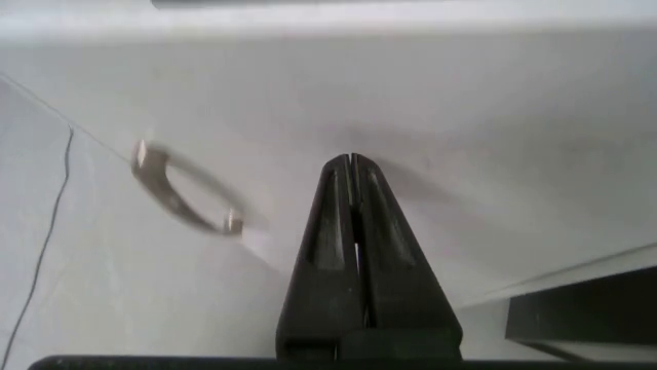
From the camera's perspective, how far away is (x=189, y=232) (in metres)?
0.928

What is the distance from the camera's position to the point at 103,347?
86.5cm

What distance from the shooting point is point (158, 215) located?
96.5 centimetres

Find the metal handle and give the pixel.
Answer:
(172, 195)

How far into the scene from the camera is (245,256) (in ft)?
2.905

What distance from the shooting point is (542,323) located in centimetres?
63.8
